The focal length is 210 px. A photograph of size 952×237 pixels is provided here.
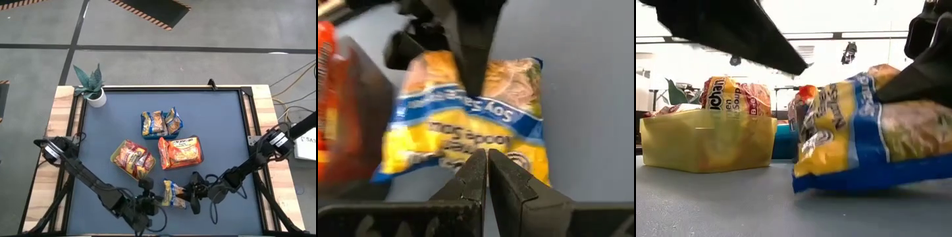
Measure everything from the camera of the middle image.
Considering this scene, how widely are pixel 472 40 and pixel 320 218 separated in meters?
0.134

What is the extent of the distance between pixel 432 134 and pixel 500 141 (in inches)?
1.54

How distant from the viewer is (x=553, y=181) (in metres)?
0.168

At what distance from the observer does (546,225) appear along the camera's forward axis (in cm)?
4.5

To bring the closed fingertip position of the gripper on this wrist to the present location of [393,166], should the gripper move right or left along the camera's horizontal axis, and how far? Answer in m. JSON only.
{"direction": "left", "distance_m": 0.052}

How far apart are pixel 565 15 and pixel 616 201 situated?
206 mm

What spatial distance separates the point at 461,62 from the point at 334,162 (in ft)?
0.405

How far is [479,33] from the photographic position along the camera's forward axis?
0.491ft

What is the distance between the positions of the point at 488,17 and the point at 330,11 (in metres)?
0.585

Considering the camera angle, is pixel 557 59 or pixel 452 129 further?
pixel 557 59

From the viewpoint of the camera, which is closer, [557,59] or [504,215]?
[504,215]

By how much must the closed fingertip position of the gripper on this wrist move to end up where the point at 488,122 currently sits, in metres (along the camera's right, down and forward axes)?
(0.002, -0.018, 0.018)

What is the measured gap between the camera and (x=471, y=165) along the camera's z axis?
0.084 metres

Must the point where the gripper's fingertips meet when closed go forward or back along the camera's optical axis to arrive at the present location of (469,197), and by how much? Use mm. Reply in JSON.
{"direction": "back", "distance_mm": 50}

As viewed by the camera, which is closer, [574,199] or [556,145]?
[574,199]

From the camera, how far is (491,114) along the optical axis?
130 mm

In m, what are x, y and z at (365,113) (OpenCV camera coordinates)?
(-0.116, -0.005, 0.218)

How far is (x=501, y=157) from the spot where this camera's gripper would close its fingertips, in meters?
0.017

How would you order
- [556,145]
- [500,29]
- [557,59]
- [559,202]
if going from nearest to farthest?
1. [559,202]
2. [556,145]
3. [557,59]
4. [500,29]

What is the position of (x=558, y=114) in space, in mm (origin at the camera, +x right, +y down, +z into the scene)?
(73, -4, 195)

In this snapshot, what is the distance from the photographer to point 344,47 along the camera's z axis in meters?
0.220

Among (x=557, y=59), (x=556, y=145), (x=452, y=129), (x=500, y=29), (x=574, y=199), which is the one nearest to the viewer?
(x=452, y=129)

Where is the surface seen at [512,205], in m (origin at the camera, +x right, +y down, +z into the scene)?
(0.011, 0.027, 0.065)

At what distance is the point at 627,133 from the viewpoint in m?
0.167

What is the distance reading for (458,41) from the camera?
14.2cm

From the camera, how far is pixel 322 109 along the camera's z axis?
0.591ft

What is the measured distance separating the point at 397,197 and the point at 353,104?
102 millimetres
